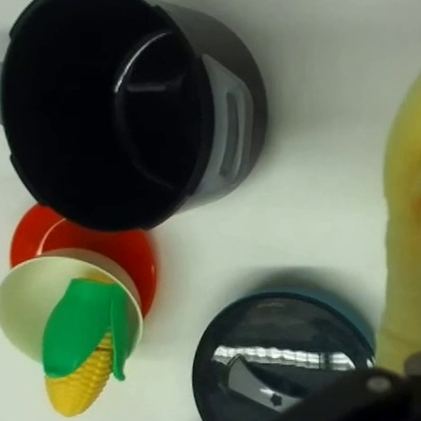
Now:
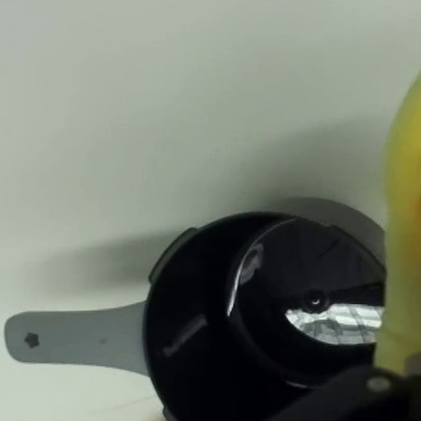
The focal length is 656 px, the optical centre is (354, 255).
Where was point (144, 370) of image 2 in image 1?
[3, 121]
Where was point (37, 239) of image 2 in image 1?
out of view
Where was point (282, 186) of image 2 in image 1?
[178, 1]
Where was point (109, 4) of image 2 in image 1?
out of view
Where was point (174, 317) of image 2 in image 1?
[38, 83]
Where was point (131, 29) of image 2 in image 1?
out of view
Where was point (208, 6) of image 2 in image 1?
out of view
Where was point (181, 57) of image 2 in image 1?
out of view
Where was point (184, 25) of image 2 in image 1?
out of view
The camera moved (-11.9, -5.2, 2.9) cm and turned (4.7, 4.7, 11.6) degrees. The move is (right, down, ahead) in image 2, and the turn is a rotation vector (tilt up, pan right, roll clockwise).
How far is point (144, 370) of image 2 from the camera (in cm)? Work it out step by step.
Same point in image 1: (3, 121)
Lens distortion: small
With the camera's turn undone = (3, 121) rotated by (-4.7, -4.7, -11.6) degrees = (-81, 252)
Parallax in x = -81 - 144 = -225 px
Pixels from centre = -81 - 354 = -435 px
Depth = (focal length * move right - pixels from centre * move ahead) / parallax = (656 * (-11.9) - (-435) * 2.9) / (-225) = (-7806.4 - (-1261.5)) / (-225) = -6544.9 / (-225) = 29.1 cm
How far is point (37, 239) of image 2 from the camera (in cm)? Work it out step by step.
Same point in image 1: out of view, so can't triangulate
Estimated depth: about 36.0 cm
